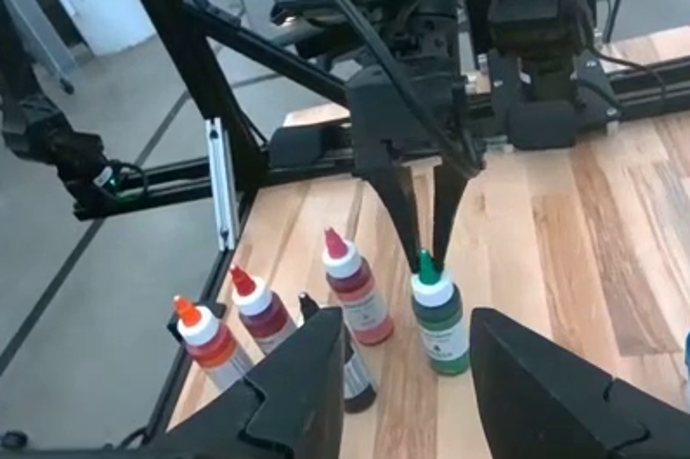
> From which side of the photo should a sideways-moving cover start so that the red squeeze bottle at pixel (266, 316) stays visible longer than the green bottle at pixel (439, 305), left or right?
right
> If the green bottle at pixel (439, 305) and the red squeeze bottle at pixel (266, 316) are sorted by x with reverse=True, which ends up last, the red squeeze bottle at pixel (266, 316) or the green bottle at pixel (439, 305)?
the red squeeze bottle
